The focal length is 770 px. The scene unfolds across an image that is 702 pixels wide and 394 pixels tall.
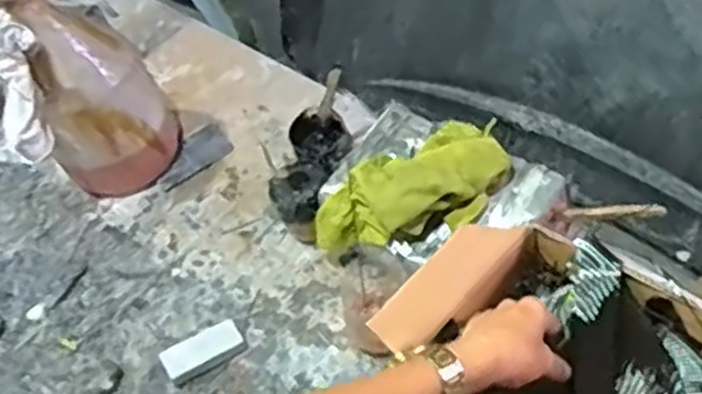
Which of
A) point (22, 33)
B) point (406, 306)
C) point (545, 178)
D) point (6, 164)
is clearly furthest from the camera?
point (6, 164)

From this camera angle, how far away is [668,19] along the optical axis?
1.469m

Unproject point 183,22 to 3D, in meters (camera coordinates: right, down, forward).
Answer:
(-0.269, -0.286, 1.322)

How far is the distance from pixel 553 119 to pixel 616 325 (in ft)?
3.711

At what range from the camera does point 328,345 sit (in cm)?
88.6

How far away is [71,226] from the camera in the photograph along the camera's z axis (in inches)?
42.88

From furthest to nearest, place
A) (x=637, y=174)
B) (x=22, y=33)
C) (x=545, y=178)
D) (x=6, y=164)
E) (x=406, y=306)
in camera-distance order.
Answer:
(x=637, y=174) → (x=6, y=164) → (x=22, y=33) → (x=545, y=178) → (x=406, y=306)

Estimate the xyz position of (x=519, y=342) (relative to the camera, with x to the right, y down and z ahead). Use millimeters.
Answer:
(122, 105, 548)

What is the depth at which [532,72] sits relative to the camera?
171.2 centimetres

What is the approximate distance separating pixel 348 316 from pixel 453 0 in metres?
1.083

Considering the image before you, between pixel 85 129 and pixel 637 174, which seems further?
pixel 637 174

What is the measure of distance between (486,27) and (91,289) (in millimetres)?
1087

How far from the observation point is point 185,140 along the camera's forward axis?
1150 mm

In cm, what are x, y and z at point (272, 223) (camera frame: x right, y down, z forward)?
(-9.9, 3.5, 102.5)

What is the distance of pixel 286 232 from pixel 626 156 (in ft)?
3.043

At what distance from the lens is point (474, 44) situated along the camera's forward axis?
1.786m

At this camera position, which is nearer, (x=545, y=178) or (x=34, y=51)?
(x=545, y=178)

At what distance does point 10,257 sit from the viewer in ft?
3.498

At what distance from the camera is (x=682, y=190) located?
154.8 cm

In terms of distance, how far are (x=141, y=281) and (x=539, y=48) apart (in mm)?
1047

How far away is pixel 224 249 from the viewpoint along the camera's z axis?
3.306 feet

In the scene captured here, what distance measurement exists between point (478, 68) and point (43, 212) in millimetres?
1041

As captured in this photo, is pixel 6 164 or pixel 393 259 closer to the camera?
pixel 393 259
